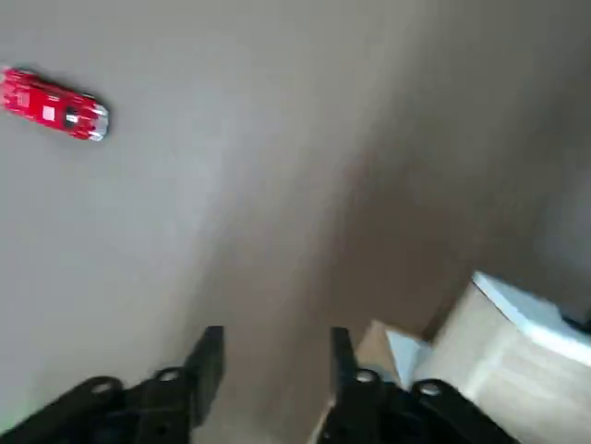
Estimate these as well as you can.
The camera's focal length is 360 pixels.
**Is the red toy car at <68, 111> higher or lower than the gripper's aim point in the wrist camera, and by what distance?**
up: 14cm

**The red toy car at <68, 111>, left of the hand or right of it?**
left

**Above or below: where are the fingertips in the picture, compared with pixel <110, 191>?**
below

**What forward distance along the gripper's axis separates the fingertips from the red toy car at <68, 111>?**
about 22cm

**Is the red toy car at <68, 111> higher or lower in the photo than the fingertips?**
higher

